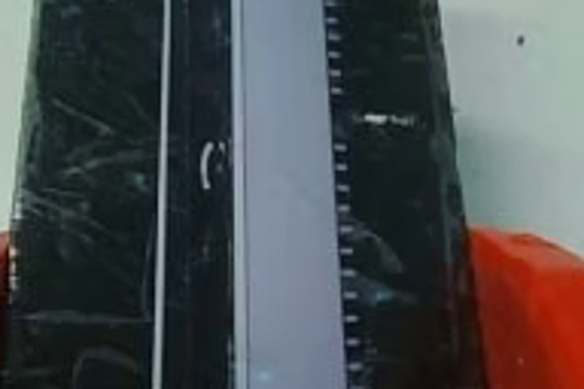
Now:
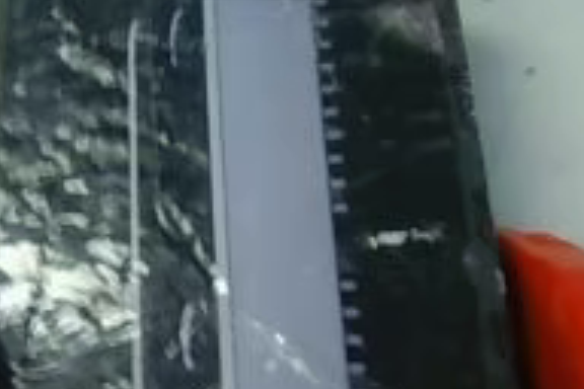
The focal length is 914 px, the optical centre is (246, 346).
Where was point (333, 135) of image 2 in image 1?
[339, 38]
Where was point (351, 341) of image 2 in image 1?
[339, 154]
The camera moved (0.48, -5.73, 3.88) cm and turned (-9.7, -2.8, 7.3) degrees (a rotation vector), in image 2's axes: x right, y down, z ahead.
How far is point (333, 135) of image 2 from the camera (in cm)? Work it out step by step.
In image 1: (339, 38)
Lens distortion: small
With the camera's turn undone = (339, 38) rotated by (9.7, 2.8, -7.3) degrees = (340, -162)
Shift in y = -162 − 135 = -297 px
Pixels from centre = -162 − 346 = -508 px
Depth = (focal length × move down − pixels from centre × move ahead) / shift = (914 × (-5.73) − (-508) × 3.88) / (-297) = (-5237.22 − (-1971.04)) / (-297) = -3266.18 / (-297) = 11.0 cm
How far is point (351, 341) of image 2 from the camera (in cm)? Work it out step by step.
In image 1: (339, 154)
Lens distortion: small
With the camera's turn undone = (339, 154) rotated by (9.7, 2.8, -7.3) degrees = (354, -31)
Shift in y = -31 − 341 = -372 px
Pixels from centre = -31 − 346 = -377 px
Depth = (focal length × move down − pixels from centre × move ahead) / shift = (914 × (-5.73) − (-377) × 3.88) / (-372) = (-5237.22 − (-1462.76)) / (-372) = -3774.46 / (-372) = 10.1 cm
